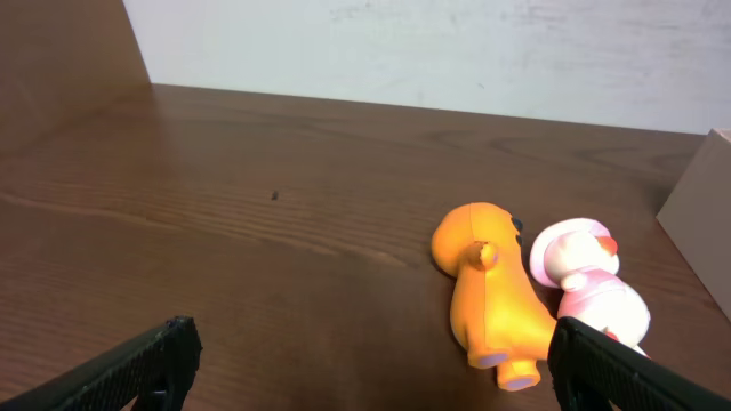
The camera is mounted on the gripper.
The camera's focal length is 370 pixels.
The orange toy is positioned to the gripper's right.
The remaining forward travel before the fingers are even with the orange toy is 98 millimeters.
